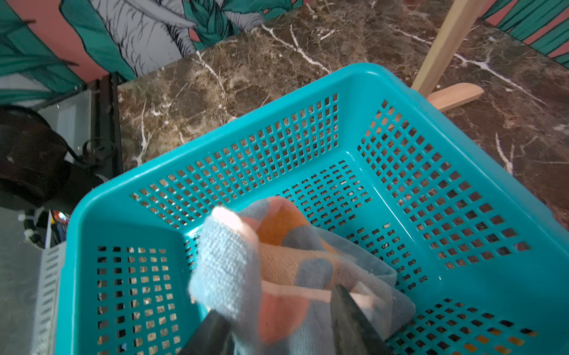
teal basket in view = yes
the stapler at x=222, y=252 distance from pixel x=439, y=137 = not visible
